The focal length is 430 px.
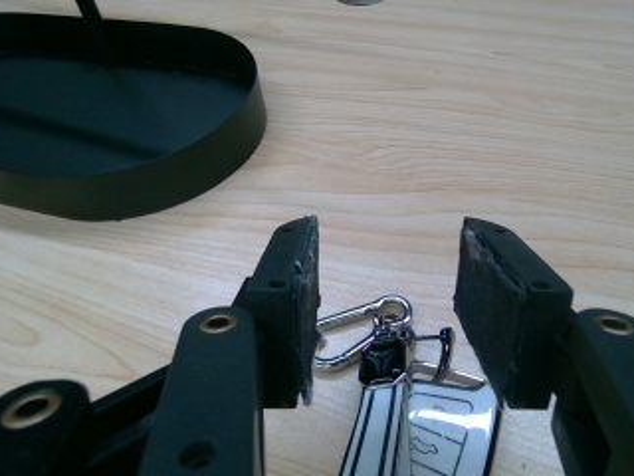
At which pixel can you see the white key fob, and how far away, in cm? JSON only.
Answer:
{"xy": [428, 437], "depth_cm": 13.0}

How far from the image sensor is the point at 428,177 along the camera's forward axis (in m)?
0.23

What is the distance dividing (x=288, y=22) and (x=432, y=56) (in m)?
0.13

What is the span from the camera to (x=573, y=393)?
2.62 inches

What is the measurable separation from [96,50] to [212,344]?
34.5 cm

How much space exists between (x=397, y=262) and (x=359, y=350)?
0.155ft

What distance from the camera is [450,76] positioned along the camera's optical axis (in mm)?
291

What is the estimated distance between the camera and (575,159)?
22.4cm

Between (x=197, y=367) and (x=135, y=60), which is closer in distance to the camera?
(x=197, y=367)

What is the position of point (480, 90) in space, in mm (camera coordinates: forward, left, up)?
(277, -109, 98)

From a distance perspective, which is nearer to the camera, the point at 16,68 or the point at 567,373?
the point at 567,373

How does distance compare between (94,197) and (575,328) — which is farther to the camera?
(94,197)

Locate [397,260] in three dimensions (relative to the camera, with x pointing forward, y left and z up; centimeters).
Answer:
(19.1, -3.6, -1.0)

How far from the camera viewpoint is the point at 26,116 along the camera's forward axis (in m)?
0.30

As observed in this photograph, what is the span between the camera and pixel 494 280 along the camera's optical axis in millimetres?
83

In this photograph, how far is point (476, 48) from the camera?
12.41 inches

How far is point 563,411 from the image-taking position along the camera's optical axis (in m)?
0.07

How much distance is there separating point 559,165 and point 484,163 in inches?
1.58
